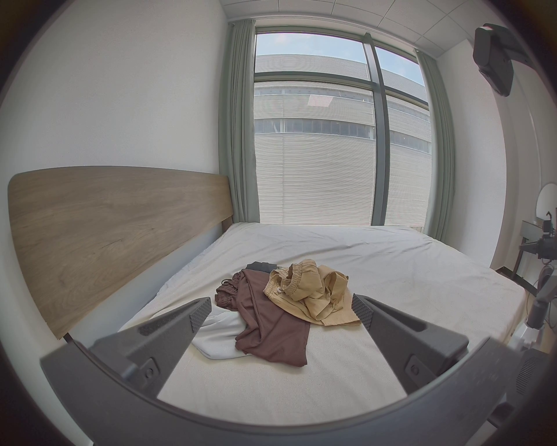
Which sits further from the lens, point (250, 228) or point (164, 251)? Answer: point (250, 228)
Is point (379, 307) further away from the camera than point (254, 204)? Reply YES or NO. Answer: NO
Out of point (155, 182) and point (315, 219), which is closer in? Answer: point (155, 182)
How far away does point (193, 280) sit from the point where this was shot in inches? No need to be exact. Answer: 22 in
